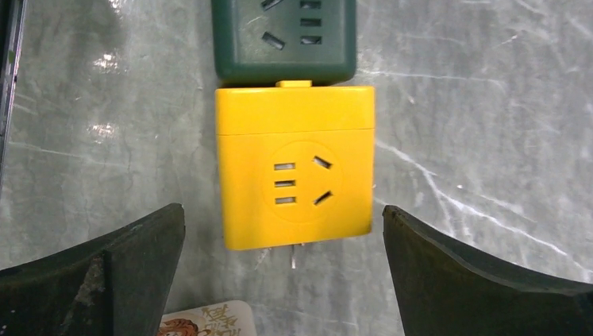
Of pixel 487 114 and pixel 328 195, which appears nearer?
pixel 328 195

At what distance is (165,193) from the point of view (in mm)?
175

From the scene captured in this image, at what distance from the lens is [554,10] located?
224 mm

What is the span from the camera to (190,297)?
180mm

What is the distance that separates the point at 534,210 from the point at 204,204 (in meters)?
0.21

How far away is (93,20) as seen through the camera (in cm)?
16.4

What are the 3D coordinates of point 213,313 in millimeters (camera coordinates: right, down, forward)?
(-42, 75, 176)

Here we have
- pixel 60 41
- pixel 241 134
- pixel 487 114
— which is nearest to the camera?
pixel 241 134

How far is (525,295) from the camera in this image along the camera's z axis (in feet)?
0.19

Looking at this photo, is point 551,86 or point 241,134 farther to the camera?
point 551,86

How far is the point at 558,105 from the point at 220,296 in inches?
9.70

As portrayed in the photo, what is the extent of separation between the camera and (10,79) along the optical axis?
158 millimetres

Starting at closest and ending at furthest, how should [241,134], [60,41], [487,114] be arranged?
1. [241,134]
2. [60,41]
3. [487,114]

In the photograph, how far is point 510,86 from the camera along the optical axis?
0.718 feet

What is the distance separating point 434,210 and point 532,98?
0.329 feet

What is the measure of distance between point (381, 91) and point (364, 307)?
0.13 metres

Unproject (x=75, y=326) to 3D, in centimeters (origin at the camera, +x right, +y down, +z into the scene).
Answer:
(-5.0, 3.6, 7.7)

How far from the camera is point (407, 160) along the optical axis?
0.20m

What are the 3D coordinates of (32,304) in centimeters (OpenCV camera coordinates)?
(-5.0, 2.6, 6.5)

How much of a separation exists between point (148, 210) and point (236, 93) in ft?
0.30

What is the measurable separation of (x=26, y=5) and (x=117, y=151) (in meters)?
0.08

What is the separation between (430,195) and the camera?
0.21 metres

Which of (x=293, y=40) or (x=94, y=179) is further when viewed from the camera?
(x=94, y=179)
